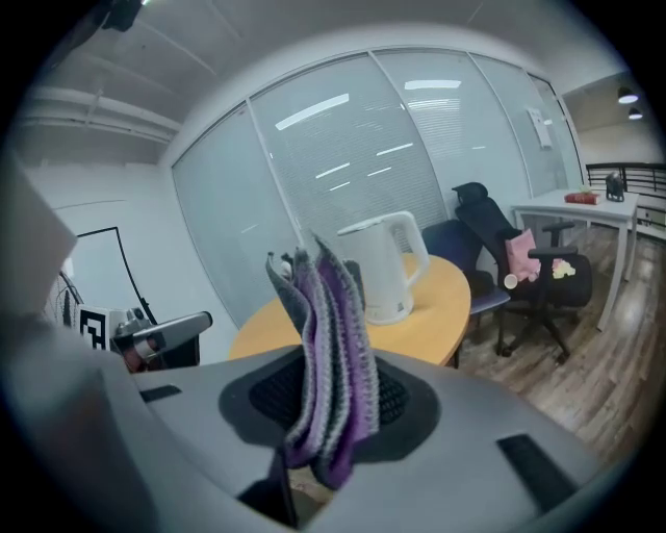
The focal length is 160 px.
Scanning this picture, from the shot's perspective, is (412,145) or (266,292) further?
(266,292)

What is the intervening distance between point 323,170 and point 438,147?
867 mm

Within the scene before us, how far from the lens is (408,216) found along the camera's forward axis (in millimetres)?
293

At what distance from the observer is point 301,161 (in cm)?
99.4

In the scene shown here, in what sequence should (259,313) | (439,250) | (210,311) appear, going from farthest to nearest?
(210,311), (439,250), (259,313)

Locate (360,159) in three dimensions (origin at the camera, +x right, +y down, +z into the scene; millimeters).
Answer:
(178, -744, 955)

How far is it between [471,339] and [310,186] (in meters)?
1.624

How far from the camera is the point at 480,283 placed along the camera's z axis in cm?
74.3

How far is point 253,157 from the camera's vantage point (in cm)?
99.6

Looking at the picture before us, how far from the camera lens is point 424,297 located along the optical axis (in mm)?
423

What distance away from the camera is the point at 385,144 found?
0.902 meters

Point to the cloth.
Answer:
[331, 364]

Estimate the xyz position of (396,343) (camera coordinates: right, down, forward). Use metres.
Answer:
(0.138, 0.168, 0.315)

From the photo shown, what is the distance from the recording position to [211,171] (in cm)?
105.1

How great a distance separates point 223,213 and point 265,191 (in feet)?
1.515

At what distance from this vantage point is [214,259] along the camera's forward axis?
127.7cm

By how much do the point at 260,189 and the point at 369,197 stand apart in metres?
0.817

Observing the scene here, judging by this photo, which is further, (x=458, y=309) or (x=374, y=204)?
(x=374, y=204)
